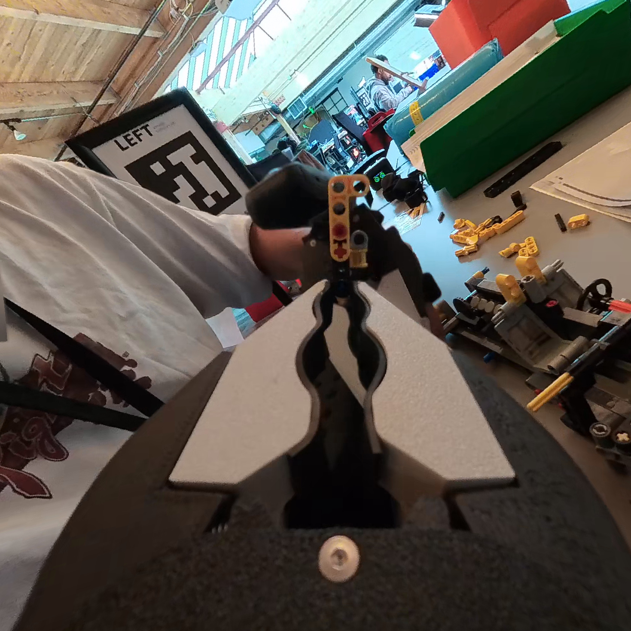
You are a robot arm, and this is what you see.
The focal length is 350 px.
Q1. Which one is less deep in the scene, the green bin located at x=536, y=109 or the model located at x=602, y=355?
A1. the model

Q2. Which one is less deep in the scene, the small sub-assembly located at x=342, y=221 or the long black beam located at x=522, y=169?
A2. the small sub-assembly

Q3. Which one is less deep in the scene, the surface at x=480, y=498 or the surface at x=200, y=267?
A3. the surface at x=480, y=498

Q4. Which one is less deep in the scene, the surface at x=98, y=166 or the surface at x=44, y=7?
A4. the surface at x=98, y=166

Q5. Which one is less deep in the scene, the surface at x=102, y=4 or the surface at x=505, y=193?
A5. the surface at x=505, y=193

